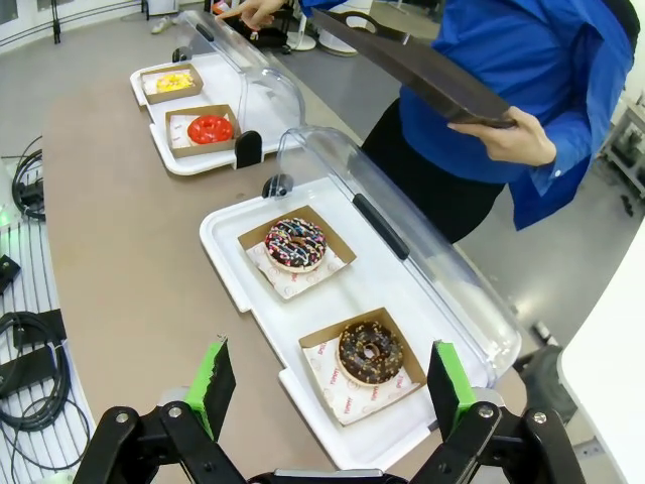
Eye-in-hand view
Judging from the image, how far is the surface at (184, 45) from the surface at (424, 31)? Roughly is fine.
I get 4.51 metres.
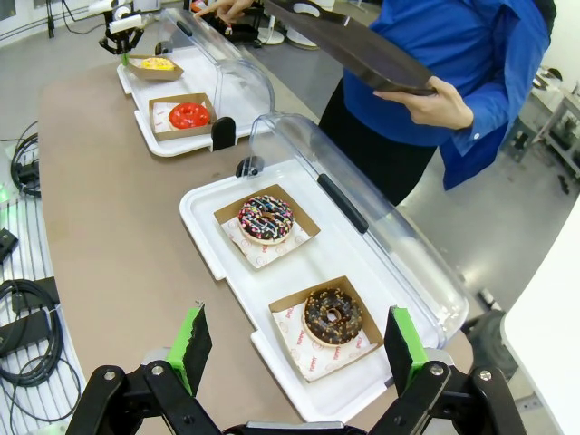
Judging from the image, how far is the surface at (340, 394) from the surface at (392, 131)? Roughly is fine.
I get 0.56 metres.
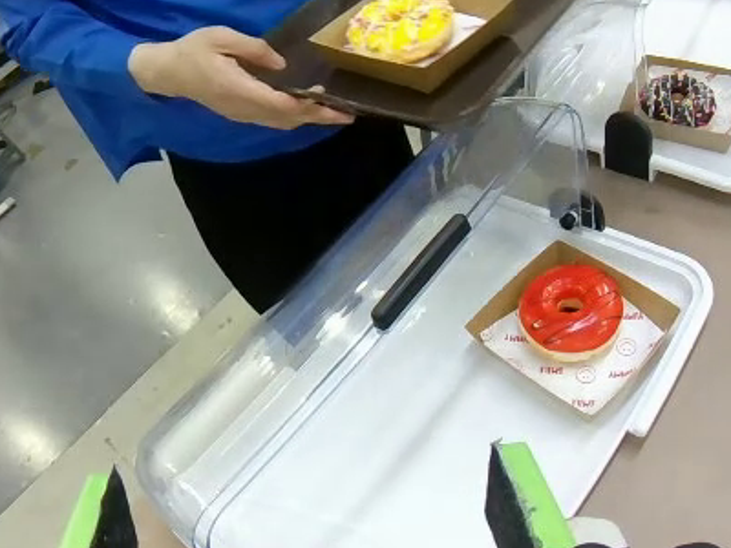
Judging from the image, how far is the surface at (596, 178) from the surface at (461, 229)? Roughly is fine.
I get 0.34 metres.
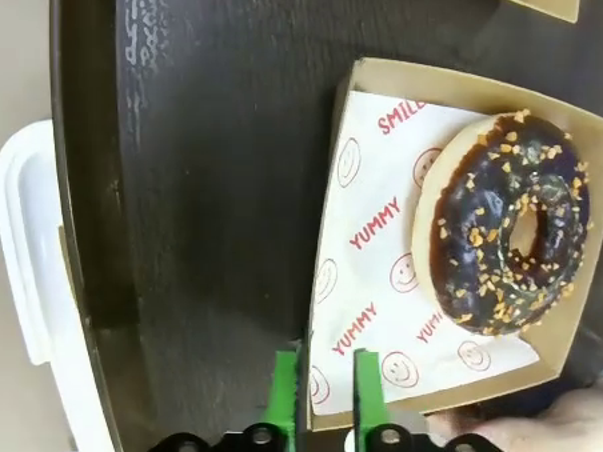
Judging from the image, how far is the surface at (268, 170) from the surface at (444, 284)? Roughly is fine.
I get 0.07 metres.
